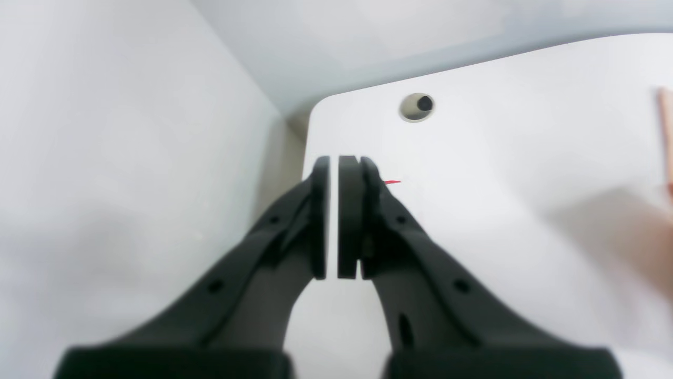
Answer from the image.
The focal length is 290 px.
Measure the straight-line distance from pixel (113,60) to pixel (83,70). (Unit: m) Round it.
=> 0.05
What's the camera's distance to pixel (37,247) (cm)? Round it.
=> 34
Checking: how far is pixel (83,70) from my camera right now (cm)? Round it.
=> 39
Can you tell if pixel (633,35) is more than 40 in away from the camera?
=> No.
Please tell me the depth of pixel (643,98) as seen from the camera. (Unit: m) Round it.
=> 0.39
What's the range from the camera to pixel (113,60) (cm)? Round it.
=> 42
